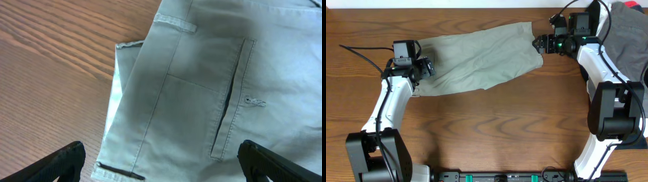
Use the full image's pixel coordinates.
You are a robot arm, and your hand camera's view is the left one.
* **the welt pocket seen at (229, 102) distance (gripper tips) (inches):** 4
